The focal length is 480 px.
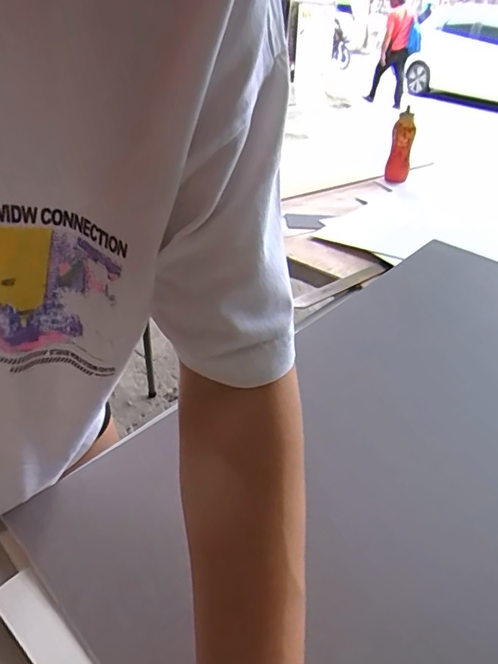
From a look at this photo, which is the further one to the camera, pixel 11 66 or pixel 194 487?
pixel 194 487

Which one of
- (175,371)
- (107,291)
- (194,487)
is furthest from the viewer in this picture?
(175,371)

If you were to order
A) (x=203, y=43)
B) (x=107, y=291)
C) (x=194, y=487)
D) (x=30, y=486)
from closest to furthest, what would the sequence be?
1. (x=203, y=43)
2. (x=107, y=291)
3. (x=194, y=487)
4. (x=30, y=486)

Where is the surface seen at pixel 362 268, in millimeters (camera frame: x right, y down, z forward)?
(191, -106, 803)

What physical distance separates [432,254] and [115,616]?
0.691 metres

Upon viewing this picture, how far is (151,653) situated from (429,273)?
656 millimetres

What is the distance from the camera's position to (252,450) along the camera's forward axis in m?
0.264

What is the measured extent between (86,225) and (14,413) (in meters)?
0.148

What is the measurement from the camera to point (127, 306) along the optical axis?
0.257 m

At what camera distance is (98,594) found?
35.6cm

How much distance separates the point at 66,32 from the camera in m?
0.190

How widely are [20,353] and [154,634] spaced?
21.8cm

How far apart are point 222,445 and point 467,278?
641mm

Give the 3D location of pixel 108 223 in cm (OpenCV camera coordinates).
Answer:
(-6.9, -5.3, 23.4)

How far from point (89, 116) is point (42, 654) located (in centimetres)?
33.3

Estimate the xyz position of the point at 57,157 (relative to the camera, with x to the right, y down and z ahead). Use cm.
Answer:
(-8.7, -7.9, 21.7)

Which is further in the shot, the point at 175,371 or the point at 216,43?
the point at 175,371

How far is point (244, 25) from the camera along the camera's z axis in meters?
0.196

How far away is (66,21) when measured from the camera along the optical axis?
18.8 centimetres

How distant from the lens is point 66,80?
0.652 feet

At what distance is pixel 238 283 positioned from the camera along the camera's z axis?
241 mm

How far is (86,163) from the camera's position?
21.8 cm

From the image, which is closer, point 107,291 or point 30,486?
point 107,291
